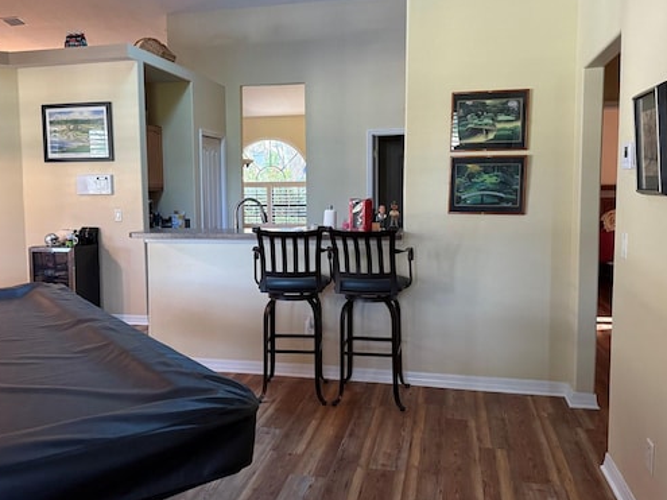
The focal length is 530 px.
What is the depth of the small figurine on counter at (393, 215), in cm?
367.2
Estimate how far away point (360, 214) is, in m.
3.486
